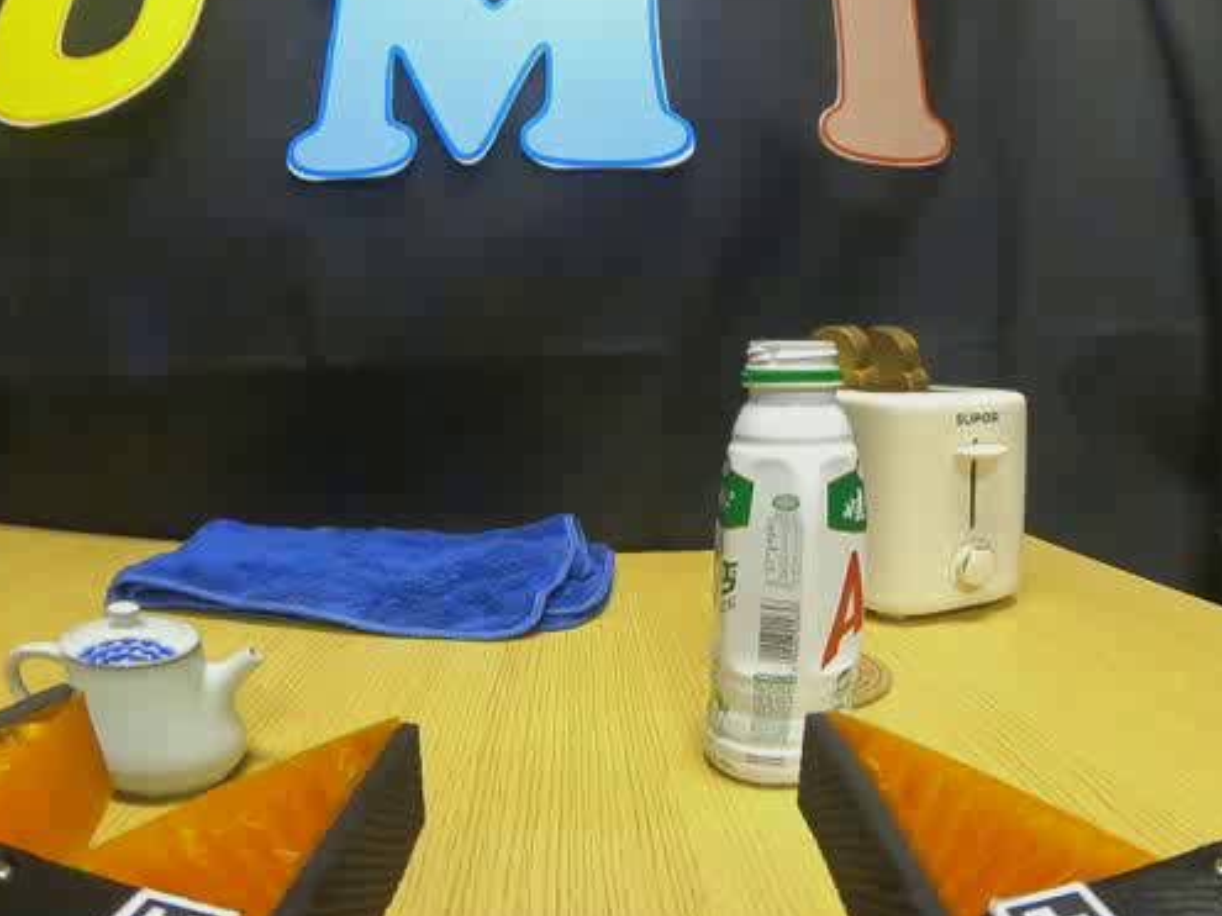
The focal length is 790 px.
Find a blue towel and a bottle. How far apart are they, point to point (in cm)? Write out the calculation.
Blue towel: pixel (388, 581), depth ≈ 49.7 cm
Bottle: pixel (793, 482), depth ≈ 27.8 cm
Gap in the image plane ≈ 23.9 cm
Depth gap = 49.7 − 27.8 = 21.9 cm
Distance = √(gap in the image plane² + depth gap²) = √(23.9² + 21.9²) = 32.4 cm
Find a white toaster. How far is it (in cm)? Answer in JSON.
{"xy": [949, 433], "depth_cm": 46.2}
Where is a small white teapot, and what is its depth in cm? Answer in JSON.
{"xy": [146, 680], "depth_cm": 24.1}
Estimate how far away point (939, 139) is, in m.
0.709
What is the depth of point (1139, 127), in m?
0.714
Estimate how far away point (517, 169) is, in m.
0.634
